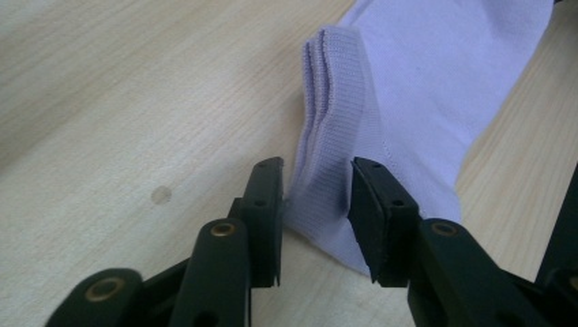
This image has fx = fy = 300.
Which is closer to where the photo was taken from, the sock @ [409, 102] or the point at [359, 147]? point at [359, 147]
What margin of depth does the point at [541, 243] have over the point at [25, 121] in millimetres? Leave out the unit. 55
From where this photo was taken, how far away is the point at [285, 72] in millimetres? Leave out the unit. 126
Tell me how far into the scene the point at [430, 191] sits, measured from the camera. Give it in millimetres. Leave out the unit. 114
